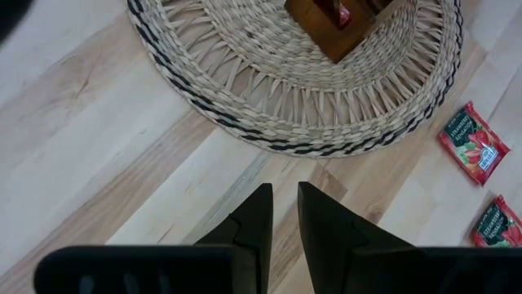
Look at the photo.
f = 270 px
Find: distance between gripper tips and the red tea sachet at x=497, y=233. Use millimeters. No need to be exact. Leave out the unit.
302

